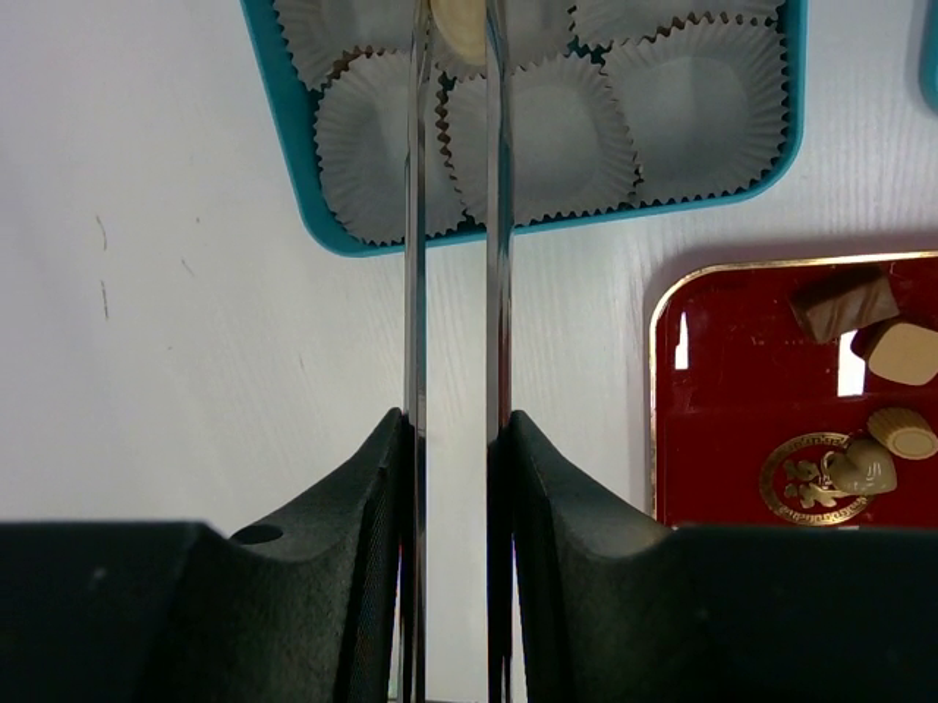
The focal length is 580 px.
1. If the glossy red tray at (754, 402) were slid sideways to the farther side edge of the photo, which edge would it reach, left or right?
left
2. In which direction, left or right, would the chocolate at (847, 300) travel across the frame if it were taken away from the middle?
right
